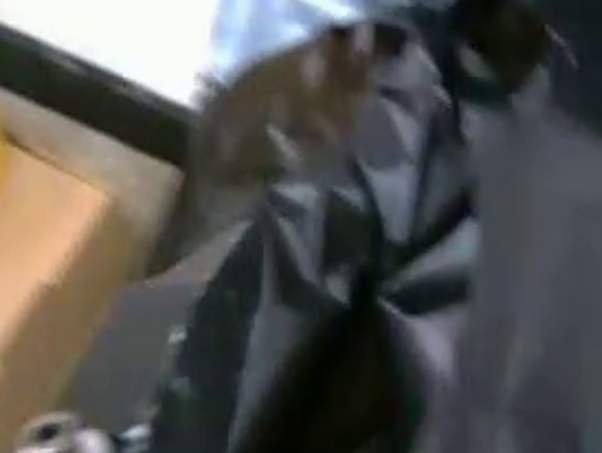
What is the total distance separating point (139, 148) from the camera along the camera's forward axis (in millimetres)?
637

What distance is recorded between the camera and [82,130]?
0.65 metres

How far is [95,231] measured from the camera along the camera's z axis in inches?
20.60

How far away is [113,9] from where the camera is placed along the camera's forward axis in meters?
0.57

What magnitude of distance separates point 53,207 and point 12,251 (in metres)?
0.04

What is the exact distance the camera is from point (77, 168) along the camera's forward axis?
24.75 inches

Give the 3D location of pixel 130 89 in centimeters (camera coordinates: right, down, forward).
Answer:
(-13.7, -8.4, 61.1)

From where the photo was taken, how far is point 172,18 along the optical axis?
1.797 ft

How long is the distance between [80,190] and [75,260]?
4.5 centimetres

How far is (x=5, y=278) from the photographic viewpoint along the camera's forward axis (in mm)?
499

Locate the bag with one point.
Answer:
(471, 344)

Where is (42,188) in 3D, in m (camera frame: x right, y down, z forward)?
(-0.182, -0.020, 0.539)

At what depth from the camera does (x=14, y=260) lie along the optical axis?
0.51 metres
